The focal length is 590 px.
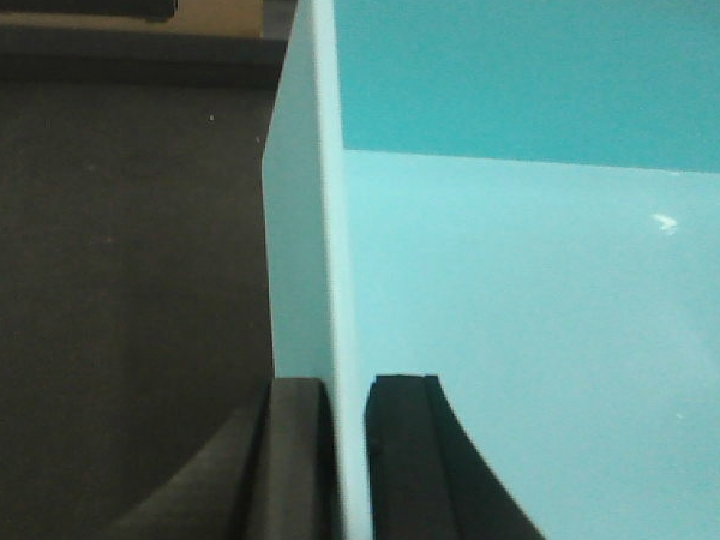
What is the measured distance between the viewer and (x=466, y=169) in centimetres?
25.3

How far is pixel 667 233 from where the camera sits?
0.266 meters

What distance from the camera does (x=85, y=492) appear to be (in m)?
0.453

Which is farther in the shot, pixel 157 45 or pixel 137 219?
pixel 157 45

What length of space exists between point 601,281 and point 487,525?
19.6cm

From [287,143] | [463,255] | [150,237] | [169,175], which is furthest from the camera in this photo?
[169,175]

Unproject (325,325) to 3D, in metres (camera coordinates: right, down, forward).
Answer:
(-0.007, 0.011, 0.119)

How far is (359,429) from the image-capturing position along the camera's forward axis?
9.9 cm

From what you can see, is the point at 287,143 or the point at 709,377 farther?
the point at 709,377

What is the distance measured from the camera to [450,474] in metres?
0.084

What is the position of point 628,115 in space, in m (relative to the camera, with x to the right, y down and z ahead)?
(0.110, -0.063, 0.247)

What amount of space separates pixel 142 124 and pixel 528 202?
2.103 ft

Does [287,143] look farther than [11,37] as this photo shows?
No

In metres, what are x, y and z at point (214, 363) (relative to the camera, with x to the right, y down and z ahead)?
(-0.130, 0.083, 0.530)

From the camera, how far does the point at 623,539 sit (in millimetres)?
221

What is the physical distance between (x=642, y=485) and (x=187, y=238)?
50.8 centimetres

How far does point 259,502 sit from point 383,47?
16.6 centimetres

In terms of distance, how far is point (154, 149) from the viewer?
2.403 ft

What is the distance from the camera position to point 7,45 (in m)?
0.705

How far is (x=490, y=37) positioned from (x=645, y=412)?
0.154 metres

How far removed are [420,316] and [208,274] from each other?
41.2 centimetres

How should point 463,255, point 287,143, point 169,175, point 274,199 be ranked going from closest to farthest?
point 287,143, point 274,199, point 463,255, point 169,175

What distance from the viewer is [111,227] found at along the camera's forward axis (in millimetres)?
613
